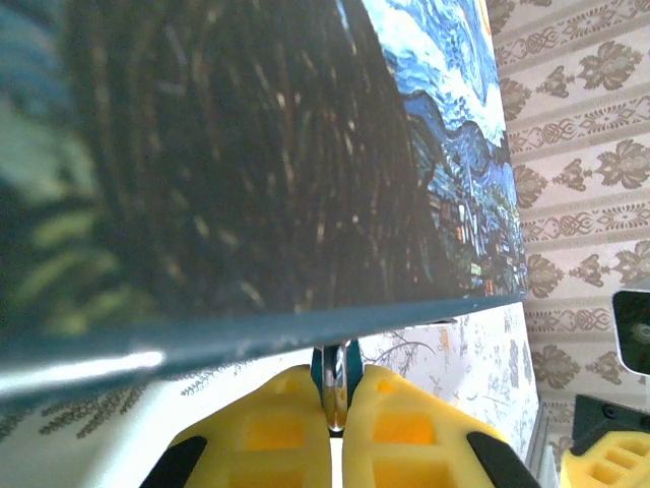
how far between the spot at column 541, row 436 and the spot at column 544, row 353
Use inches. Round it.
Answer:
5 in
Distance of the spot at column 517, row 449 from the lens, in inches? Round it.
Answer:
17 in
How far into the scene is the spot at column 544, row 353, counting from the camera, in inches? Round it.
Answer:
24 in
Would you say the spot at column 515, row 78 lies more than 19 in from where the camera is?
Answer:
Yes
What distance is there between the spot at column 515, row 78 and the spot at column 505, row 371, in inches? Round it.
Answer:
18 in
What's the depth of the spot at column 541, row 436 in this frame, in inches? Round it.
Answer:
21 in
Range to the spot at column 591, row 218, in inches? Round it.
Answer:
22 in
